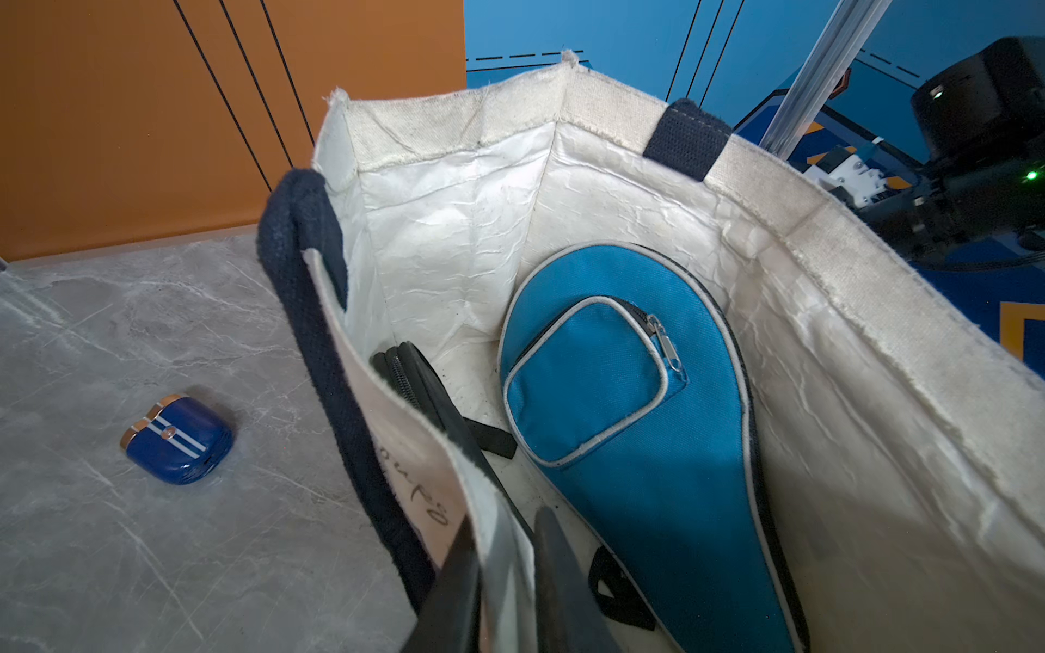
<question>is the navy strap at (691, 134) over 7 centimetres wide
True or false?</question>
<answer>False.</answer>
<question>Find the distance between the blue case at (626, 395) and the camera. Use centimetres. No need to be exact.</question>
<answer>23 centimetres.</answer>
